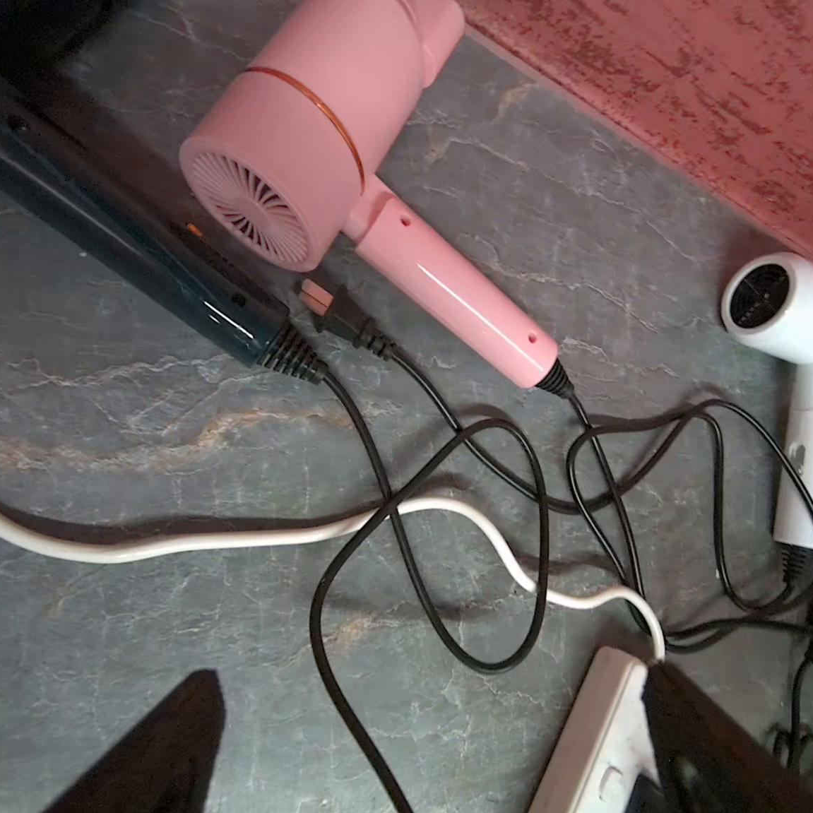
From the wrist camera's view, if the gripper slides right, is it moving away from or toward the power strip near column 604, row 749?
toward

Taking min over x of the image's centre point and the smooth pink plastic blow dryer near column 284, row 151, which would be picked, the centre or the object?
the object

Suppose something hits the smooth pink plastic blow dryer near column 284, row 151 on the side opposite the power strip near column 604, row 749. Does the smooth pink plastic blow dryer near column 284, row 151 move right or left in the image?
right

